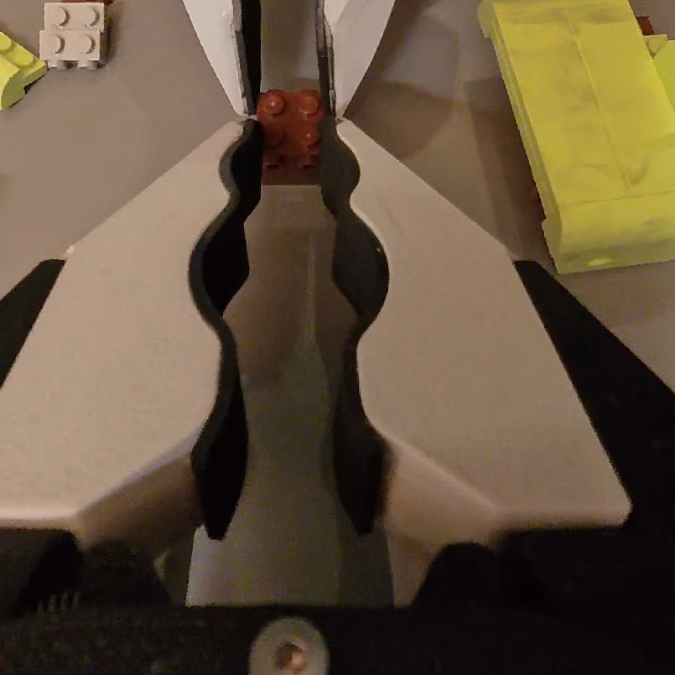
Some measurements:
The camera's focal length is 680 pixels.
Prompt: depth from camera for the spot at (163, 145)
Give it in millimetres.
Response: Approximately 165 millimetres.

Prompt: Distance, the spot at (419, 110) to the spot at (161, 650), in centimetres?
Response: Approximately 14.4 centimetres.

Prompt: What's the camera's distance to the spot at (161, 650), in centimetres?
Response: Approximately 5.6 centimetres.

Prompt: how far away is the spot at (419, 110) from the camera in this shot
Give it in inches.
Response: Approximately 6.6 inches.

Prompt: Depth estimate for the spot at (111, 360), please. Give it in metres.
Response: Approximately 0.081 metres.

